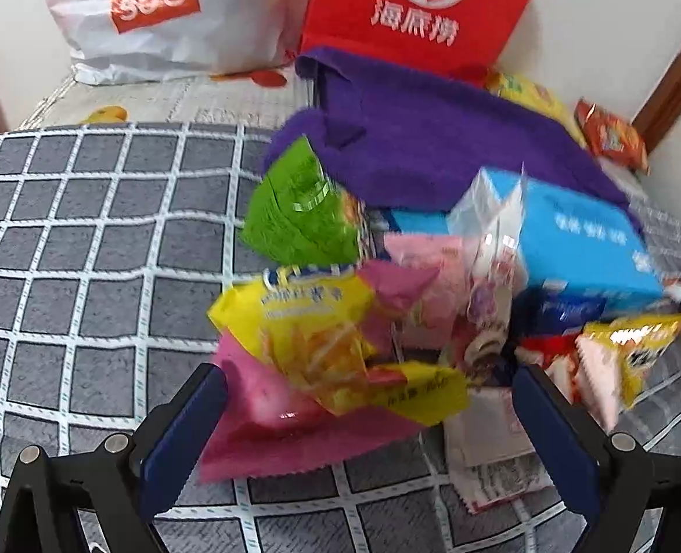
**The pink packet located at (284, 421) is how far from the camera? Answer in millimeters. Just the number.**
107

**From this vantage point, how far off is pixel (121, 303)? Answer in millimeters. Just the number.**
158

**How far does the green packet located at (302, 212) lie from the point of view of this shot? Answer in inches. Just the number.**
6

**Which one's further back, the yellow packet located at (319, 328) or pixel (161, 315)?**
pixel (161, 315)

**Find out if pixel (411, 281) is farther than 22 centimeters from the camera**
No.

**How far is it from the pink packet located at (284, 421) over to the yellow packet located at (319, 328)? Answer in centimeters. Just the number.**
3

